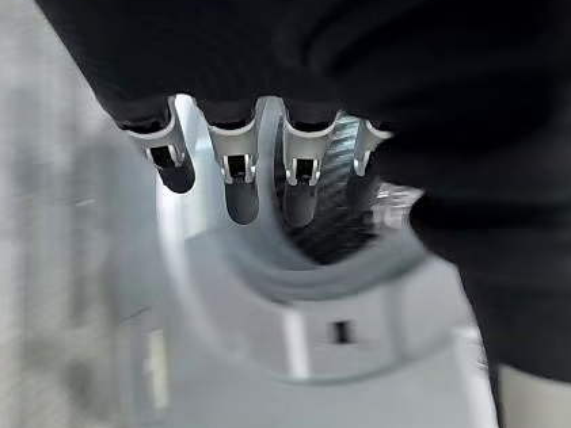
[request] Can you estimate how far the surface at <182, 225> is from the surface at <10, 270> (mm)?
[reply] About 234mm.
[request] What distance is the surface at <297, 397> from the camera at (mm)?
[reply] About 352mm.
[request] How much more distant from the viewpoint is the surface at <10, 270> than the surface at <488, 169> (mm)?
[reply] About 475mm.
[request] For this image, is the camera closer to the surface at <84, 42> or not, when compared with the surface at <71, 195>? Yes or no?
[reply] Yes.
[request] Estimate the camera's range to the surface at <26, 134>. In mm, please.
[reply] About 623mm.
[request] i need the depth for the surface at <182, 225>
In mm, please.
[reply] About 535mm.
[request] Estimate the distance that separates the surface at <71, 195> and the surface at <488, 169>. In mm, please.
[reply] About 657mm.
